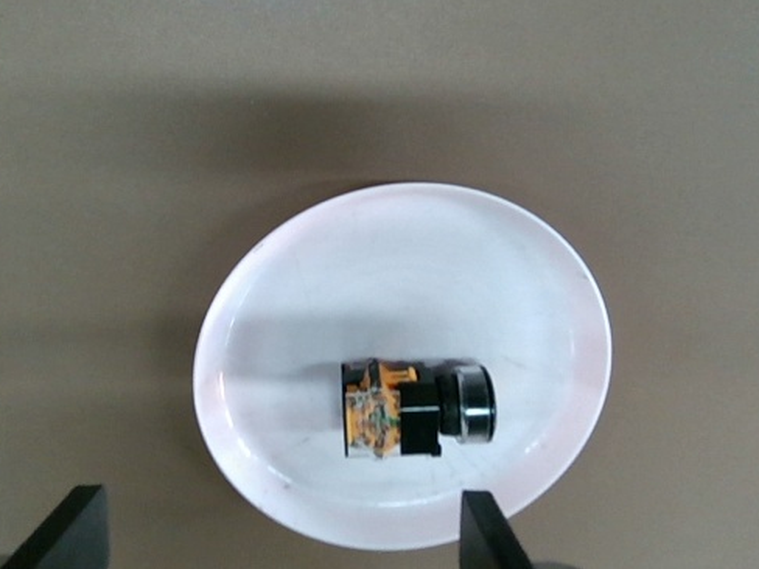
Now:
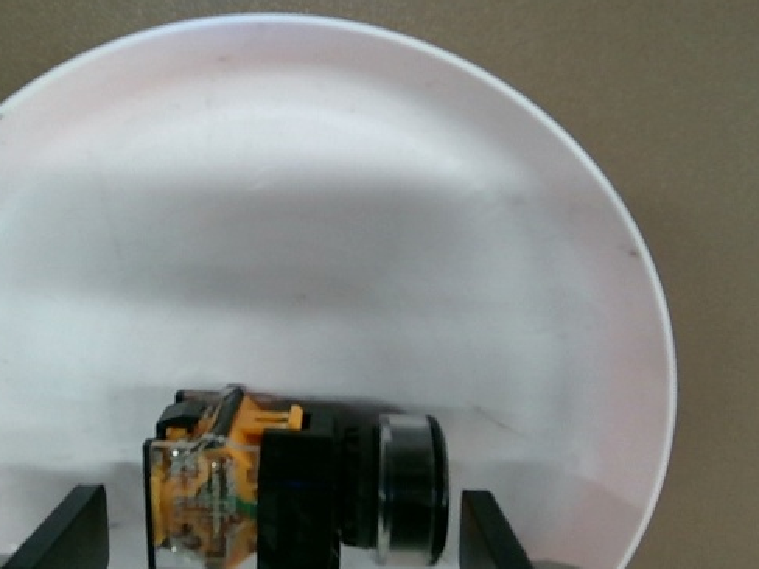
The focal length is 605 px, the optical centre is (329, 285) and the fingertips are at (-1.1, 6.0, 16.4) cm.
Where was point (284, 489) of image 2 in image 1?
[413, 412]
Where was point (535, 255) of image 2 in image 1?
[533, 275]
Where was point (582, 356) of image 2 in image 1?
[561, 325]
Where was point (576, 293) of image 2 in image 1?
[556, 293]
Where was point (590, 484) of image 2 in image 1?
[568, 392]
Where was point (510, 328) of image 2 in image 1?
[522, 313]
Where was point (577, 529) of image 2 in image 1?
[563, 415]
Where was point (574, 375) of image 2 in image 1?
[558, 335]
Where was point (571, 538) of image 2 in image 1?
[560, 421]
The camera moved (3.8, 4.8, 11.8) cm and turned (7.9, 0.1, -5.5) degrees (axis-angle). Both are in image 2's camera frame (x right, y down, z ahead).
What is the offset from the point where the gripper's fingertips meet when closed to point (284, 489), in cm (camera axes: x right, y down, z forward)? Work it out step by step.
Same point in image 1: (413, 412)
Lens distortion: small
Without the rotation = (413, 412) rotated by (-7.9, -0.1, 5.5) degrees = (398, 510)
Disparity in x = 398 - 284 = 114 px
Pixels from centre = 398 - 329 = 69 px
Depth = (focal length * move right - pixels from centre * move ahead) / disparity = (605 * 3.8 - 69 * 11.8) / 114 = (2299 - 814.2) / 114 = 1484.8 / 114 = 13.0 cm
Right of the camera = (x - centre x) * depth / focal length = (284 - 329) * 13.0 / 605 = -1.0 cm
Down from the camera = (y - centre y) * depth / focal length = (489 - 285) * 13.0 / 605 = 4.4 cm
Offset = (right, down, depth) - fingertips = (-1.0, 4.4, 13.0) - (-1.1, 6.0, 16.4) = (0.1, -1.6, -3.4) cm
If I closed now, would that point be between the fingertips? no
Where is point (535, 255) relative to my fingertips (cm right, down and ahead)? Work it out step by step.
Same point in image 1: (533, 275)
Lens distortion: small
Without the rotation = (533, 275) rotated by (-7.9, -0.1, 5.5) degrees = (530, 378)
Disparity in y = 378 - 255 = 123 px
Pixels from centre = 378 - 285 = 93 px
Depth = (focal length * move down - pixels from centre * move ahead) / disparity = (605 * 4.8 - 93 * 11.8) / 123 = (2904 - 1097.4) / 123 = 1806.6 / 123 = 14.7 cm
Right of the camera = (x - centre x) * depth / focal length = (535 - 329) * 14.7 / 605 = 5.0 cm
Down from the camera = (y - centre y) * depth / focal length = (255 - 285) * 14.7 / 605 = -0.7 cm
Offset = (right, down, depth) - fingertips = (5.0, -0.7, 14.7) - (-1.1, 6.0, 16.4) = (6.1, -6.7, -1.7) cm
If I closed now, would that point be between the fingertips? no
